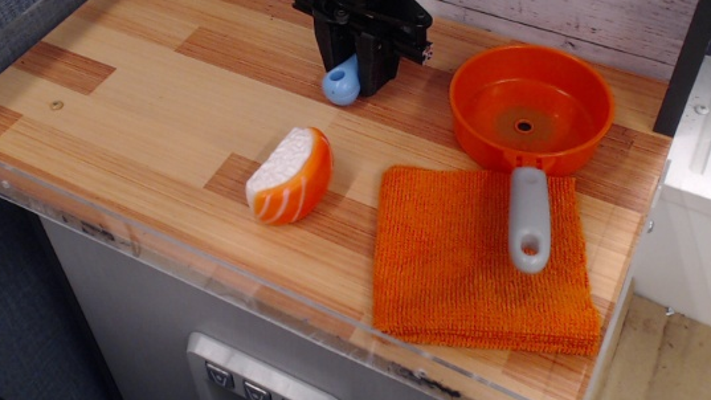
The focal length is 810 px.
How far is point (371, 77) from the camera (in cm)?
48.3
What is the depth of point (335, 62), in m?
0.505
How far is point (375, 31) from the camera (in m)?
0.462
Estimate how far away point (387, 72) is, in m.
0.498
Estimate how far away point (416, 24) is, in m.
0.440
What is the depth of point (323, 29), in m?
0.486
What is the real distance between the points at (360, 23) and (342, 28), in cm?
2.3
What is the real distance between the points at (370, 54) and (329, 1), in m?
0.042
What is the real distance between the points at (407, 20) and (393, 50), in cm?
3.0
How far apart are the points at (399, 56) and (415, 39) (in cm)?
3.9
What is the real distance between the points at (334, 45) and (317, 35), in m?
0.012
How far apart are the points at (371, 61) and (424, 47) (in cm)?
3.5
